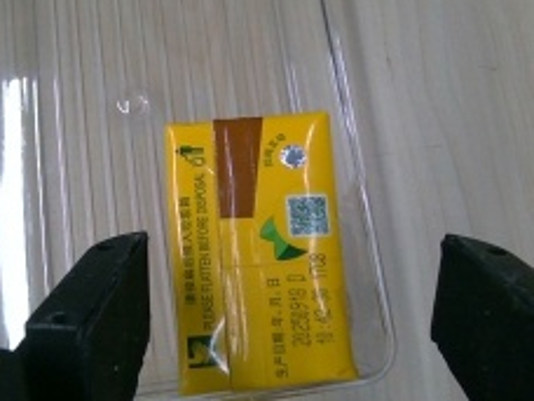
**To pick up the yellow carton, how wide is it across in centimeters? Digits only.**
3.7

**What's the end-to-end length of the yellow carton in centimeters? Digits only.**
6.2

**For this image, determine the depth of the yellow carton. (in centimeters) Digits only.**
11.5

